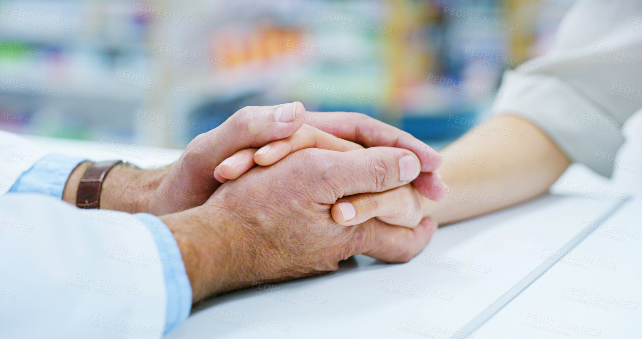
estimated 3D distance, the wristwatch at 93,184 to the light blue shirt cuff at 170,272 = 26.5 centimeters
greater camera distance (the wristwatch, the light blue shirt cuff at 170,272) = The wristwatch
